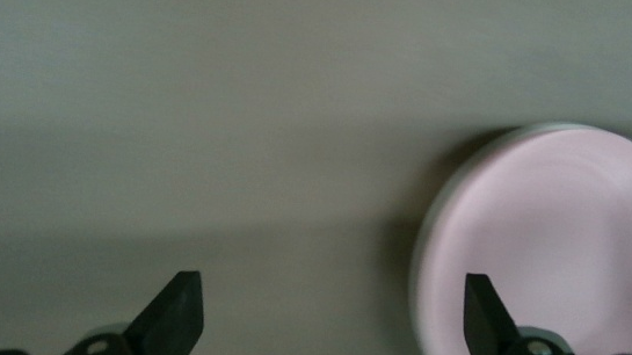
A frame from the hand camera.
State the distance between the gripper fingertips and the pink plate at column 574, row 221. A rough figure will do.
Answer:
approximately 21 cm
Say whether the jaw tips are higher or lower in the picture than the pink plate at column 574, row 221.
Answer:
lower
